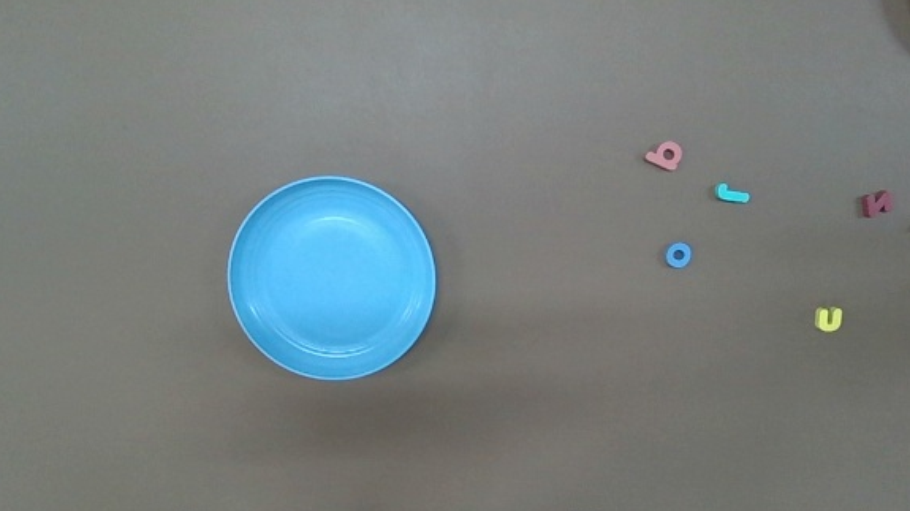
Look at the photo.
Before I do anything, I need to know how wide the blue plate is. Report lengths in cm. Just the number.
19.7
